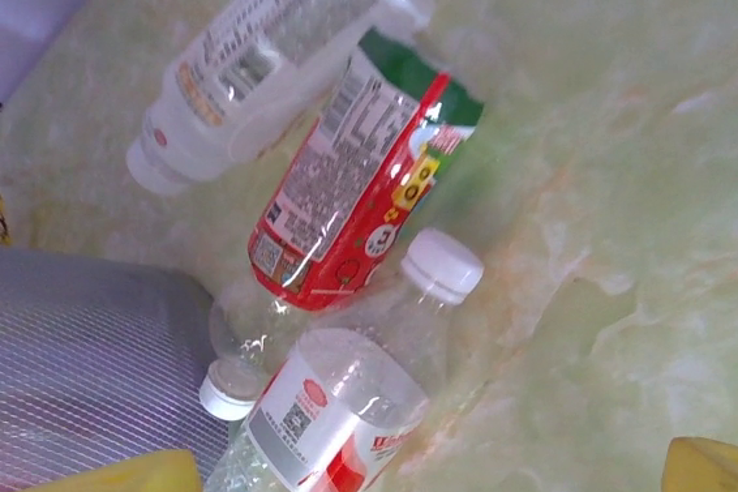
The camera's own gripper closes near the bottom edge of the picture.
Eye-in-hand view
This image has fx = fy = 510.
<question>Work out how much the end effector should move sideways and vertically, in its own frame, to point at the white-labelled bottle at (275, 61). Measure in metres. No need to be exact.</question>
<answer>left 0.07 metres, up 0.06 metres</answer>
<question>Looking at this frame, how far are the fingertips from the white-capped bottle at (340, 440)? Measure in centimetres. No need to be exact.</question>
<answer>12 centimetres</answer>
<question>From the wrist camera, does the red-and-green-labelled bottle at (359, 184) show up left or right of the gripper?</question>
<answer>left</answer>
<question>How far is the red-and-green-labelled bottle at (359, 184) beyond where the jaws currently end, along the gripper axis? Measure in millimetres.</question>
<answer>138 millimetres</answer>
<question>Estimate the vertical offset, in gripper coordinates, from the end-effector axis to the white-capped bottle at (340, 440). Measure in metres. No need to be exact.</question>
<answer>down 0.08 metres</answer>
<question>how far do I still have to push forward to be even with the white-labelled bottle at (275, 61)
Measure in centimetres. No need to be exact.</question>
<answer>19 centimetres</answer>
